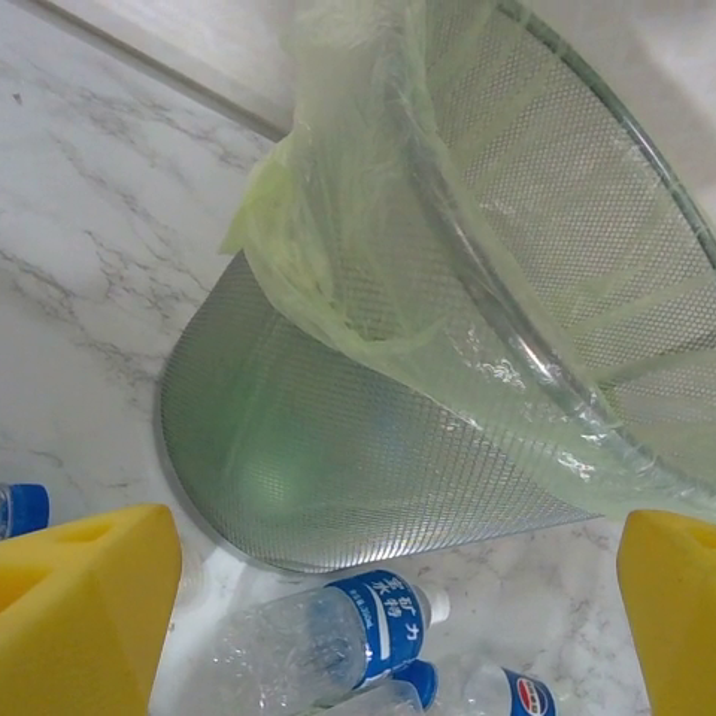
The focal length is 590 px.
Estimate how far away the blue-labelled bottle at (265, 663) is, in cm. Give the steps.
Actual size ≈ 15.2 cm
Endpoints: (178, 690), (428, 615)
Size in pixels = √((428 − 178)² + (690 − 615)²) = 261 px
Depth = focal length × actual size ÷ size in pixels = 590 × 15.2 ÷ 261 = 34.4 cm
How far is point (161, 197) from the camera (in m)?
0.46
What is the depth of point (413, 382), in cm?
19.3
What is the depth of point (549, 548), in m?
0.58
